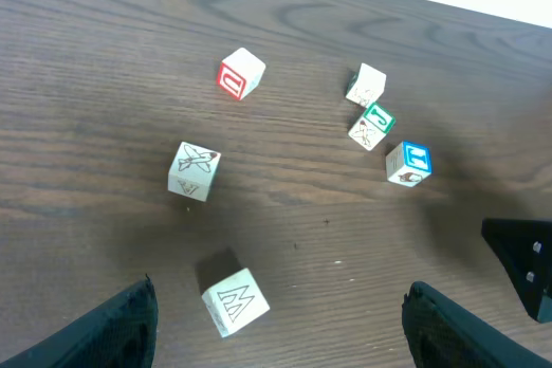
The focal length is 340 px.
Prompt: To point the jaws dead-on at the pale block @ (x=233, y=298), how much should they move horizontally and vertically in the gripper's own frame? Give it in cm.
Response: It's 2.9 centimeters left and 8.8 centimeters down.

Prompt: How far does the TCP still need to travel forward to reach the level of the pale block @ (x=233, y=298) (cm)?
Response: Estimated 8.7 centimeters.

